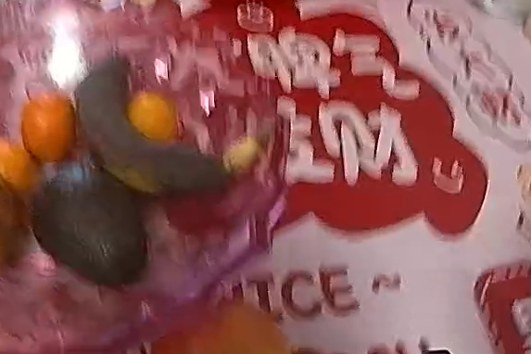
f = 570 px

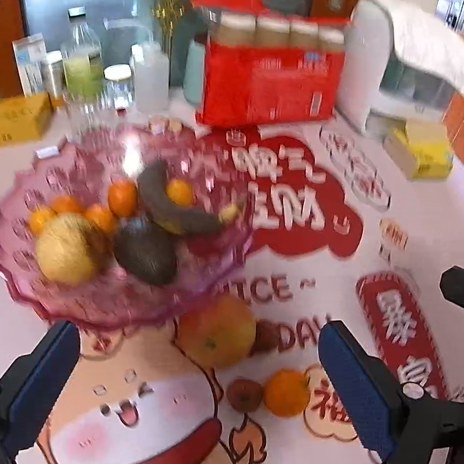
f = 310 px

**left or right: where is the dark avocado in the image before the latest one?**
Left.

